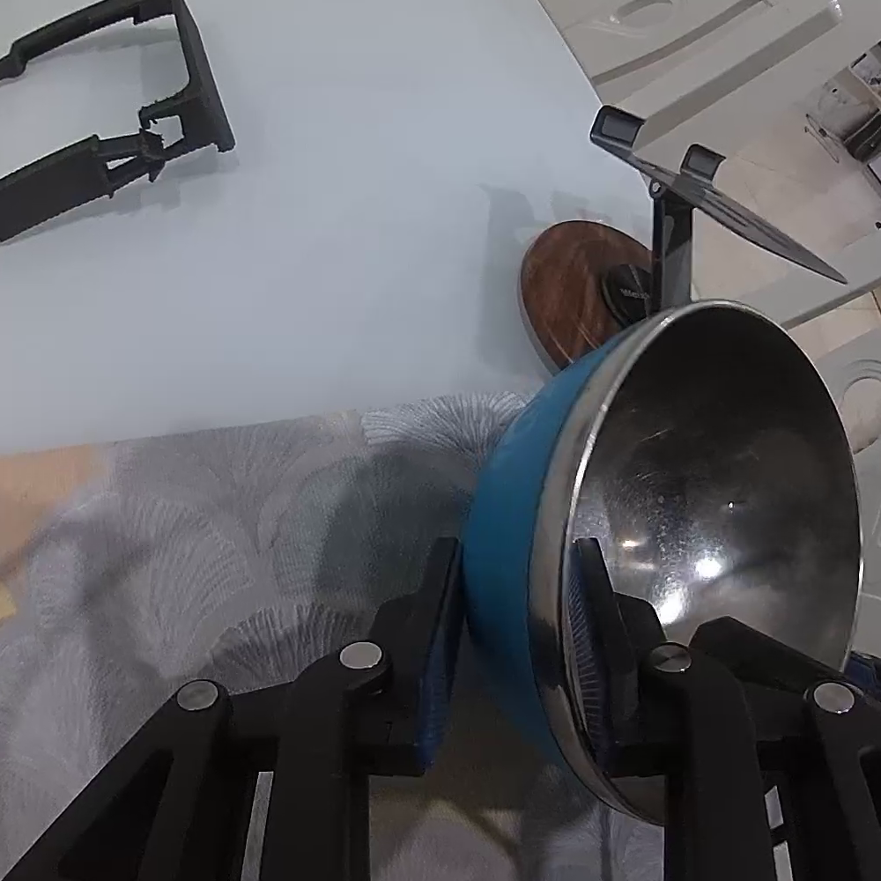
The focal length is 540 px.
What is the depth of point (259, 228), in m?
0.16
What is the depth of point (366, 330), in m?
0.17
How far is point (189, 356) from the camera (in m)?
0.13
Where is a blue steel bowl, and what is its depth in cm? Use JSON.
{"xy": [693, 445], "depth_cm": 15.8}
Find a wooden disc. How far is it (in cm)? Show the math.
Pixel: (561, 270)
Opposite edges: (522, 268), (607, 307)
Apparent span = sqrt((607 - 522)^2 + (307 - 268)^2) = 94 px
Actual span ≈ 3.6 cm
Depth = focal length * actual span / apparent span = 540 * 3.6 / 94 = 20.7 cm
